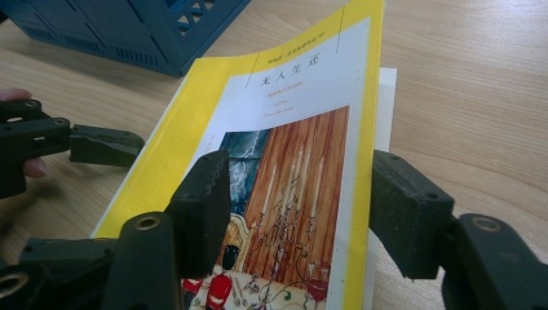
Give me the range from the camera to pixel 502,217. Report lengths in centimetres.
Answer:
13.0 centimetres from the camera.
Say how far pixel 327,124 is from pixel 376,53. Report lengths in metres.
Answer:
About 0.042 metres.
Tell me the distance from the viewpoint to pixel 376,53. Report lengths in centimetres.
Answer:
About 12.2 centimetres.
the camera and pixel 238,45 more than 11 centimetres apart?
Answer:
Yes.
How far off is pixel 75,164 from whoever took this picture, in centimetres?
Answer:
About 20.7 centimetres.
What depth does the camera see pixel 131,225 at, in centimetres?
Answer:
Around 6.4 centimetres.
